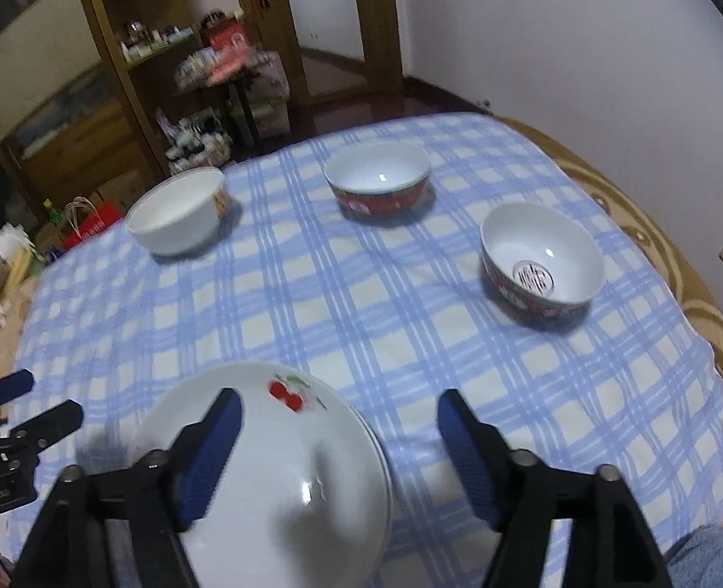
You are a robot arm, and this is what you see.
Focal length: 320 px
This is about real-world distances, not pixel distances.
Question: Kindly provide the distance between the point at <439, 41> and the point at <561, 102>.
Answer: 880 mm.

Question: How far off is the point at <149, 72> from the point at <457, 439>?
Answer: 1646 mm.

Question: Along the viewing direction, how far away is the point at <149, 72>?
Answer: 943 mm.

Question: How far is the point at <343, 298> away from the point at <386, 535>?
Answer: 188 mm.

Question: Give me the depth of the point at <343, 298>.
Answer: 274 mm.

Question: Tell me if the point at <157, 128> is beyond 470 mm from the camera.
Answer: Yes.

